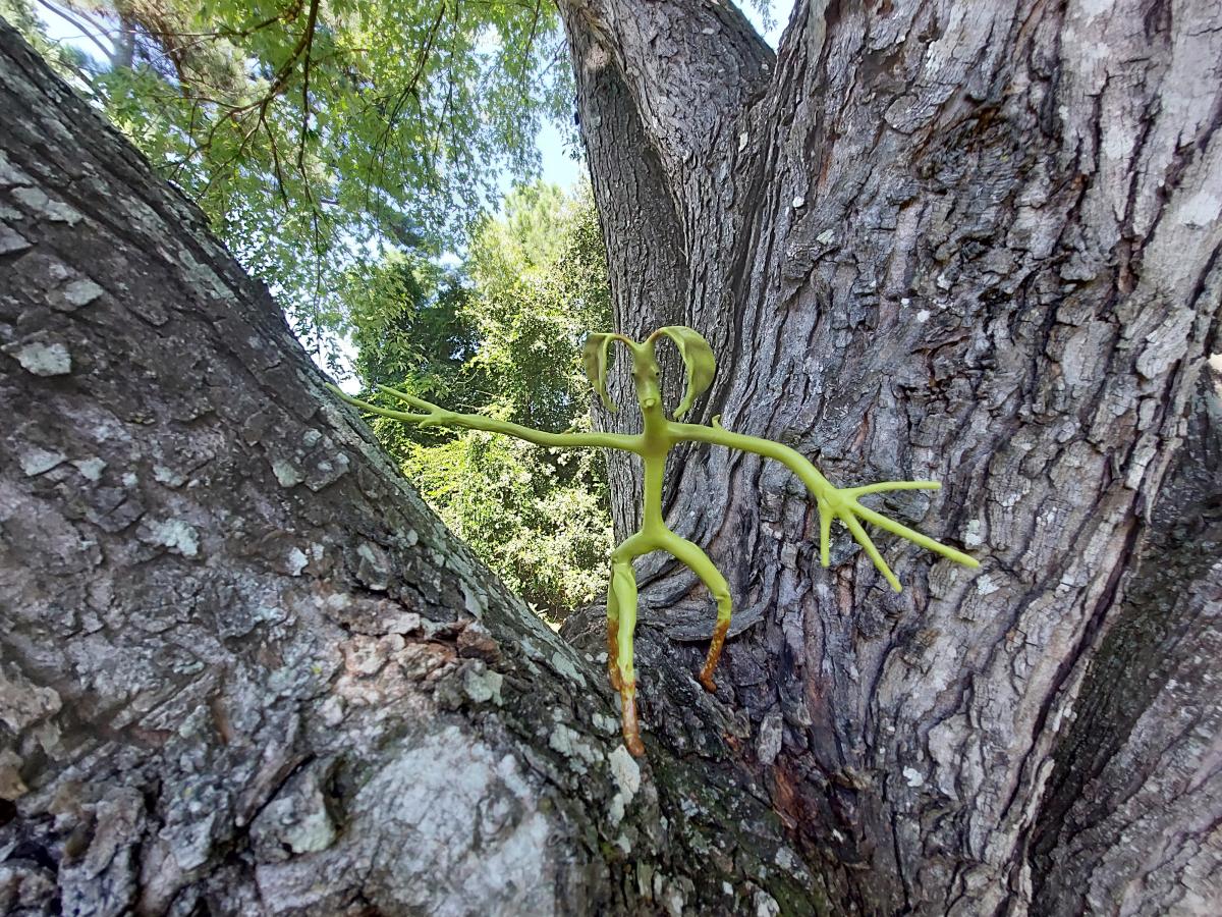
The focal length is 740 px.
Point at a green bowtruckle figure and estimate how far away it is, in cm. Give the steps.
Location: (654, 472)
Edge pixels: (331, 389), (977, 564)
Apparent span = sqrt((977 - 331)^2 + (564 - 389)^2) = 669 px
Actual span: about 26.0 cm
Distance from the camera = focal length * actual span / apparent span = 740 * 26.0 / 669 = 28.8 cm
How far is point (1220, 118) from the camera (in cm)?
30.6
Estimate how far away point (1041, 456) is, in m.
0.316
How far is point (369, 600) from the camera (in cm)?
25.2
